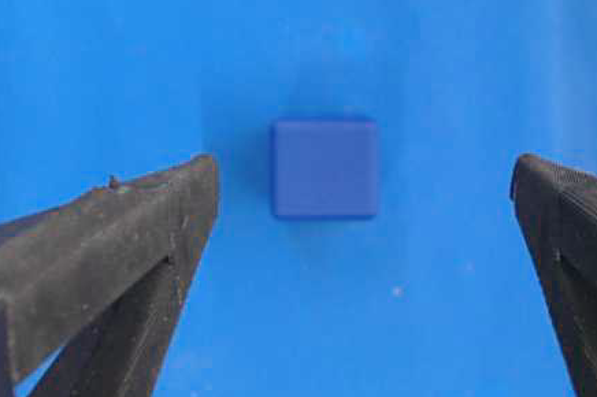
Is the blue block more than 0.6 in in width? Return a boolean.
Answer:
true
